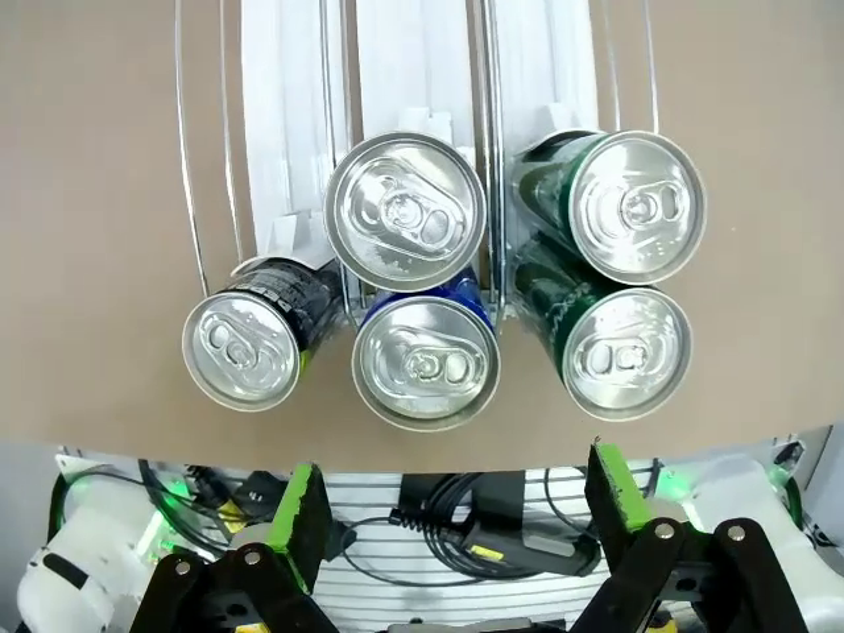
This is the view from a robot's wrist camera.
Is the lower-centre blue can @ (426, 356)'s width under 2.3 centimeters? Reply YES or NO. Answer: NO
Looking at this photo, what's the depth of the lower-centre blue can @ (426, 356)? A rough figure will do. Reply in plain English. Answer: 16 centimeters from the camera.
